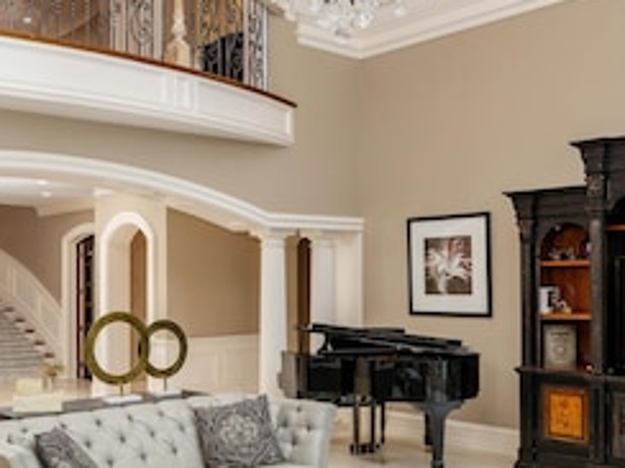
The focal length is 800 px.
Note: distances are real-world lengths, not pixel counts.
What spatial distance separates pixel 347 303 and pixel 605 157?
10.6 ft

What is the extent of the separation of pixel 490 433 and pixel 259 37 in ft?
14.0

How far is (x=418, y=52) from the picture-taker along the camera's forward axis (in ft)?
25.8

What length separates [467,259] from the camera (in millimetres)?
7343

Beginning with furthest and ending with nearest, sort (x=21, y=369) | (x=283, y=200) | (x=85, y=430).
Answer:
(x=21, y=369) > (x=283, y=200) > (x=85, y=430)

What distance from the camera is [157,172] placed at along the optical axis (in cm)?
675

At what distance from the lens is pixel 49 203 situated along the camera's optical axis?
42.6ft

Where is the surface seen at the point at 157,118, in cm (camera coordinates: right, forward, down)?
(-123, 624, -89)

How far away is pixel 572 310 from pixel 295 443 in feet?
9.41

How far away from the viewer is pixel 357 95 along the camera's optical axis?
8.40 meters

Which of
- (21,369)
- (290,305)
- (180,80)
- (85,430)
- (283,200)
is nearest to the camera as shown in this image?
(85,430)

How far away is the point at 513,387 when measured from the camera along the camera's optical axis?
6.98 metres

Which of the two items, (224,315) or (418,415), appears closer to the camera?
(418,415)

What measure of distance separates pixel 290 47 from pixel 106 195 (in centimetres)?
416

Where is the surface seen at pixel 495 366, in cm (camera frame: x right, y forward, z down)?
(162, 713, 120)

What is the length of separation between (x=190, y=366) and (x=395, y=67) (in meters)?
4.37

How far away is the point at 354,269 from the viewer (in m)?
8.25

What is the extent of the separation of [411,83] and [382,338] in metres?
2.66

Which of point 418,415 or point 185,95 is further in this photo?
point 418,415

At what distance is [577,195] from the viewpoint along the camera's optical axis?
20.4 feet

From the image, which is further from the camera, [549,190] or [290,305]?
[290,305]

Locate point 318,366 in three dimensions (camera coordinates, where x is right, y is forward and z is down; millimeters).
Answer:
(41, 6283, 1065)

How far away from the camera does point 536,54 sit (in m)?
6.97
